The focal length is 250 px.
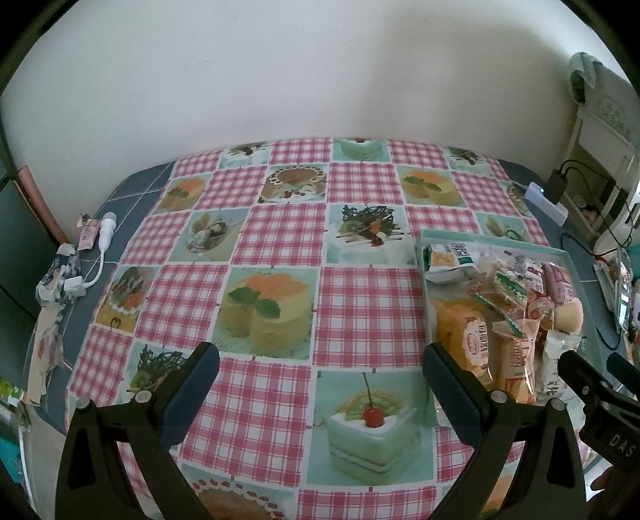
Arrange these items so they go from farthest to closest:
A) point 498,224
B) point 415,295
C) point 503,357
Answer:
point 498,224, point 415,295, point 503,357

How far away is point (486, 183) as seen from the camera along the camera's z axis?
1.309 feet

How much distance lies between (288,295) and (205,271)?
12.8 cm

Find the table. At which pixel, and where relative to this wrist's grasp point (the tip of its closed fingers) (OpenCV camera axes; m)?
[280,256], offset (-0.050, -0.059, 0.191)

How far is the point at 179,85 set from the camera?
39.6cm

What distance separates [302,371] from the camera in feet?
0.757

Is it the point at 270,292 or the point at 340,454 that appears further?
the point at 270,292

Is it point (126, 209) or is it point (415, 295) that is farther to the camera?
point (126, 209)

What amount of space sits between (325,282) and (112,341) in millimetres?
322

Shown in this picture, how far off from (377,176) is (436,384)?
40.0 cm

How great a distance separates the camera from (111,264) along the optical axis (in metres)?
0.346

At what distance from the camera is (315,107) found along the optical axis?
453mm

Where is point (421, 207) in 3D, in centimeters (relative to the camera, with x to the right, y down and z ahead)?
(16.5, -10.9, 36.1)

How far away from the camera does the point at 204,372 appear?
0.288 ft

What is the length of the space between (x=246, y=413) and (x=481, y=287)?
0.271 metres

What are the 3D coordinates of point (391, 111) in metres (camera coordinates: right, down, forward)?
(0.161, -0.364, 0.440)

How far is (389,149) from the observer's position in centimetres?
45.0

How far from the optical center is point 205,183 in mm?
452
